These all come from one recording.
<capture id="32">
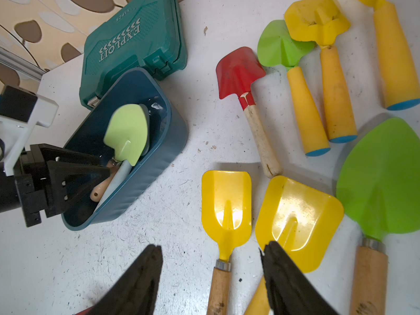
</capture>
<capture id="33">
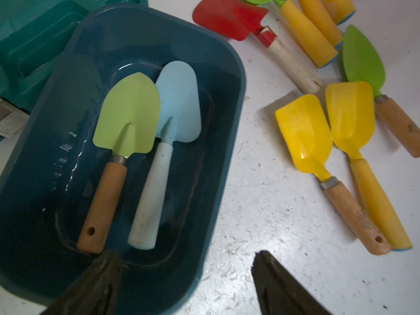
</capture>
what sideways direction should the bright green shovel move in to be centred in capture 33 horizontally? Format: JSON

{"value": "right"}

